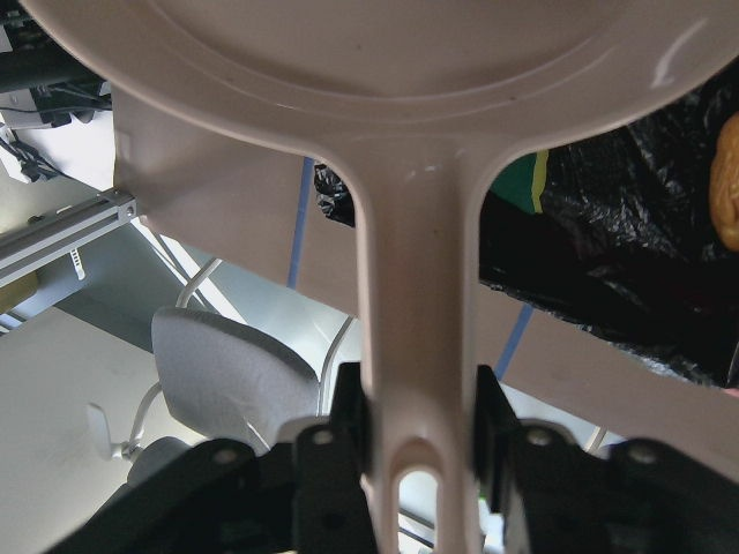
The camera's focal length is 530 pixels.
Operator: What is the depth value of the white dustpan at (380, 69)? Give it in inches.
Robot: about 5.9in
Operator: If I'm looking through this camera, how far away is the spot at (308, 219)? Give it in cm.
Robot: about 57.0cm
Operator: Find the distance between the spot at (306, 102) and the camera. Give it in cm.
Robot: about 14.8cm
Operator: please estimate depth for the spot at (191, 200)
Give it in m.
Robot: about 0.635m
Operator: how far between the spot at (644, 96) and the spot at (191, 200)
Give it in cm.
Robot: about 58.3cm
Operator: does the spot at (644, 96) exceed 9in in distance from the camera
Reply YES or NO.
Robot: NO
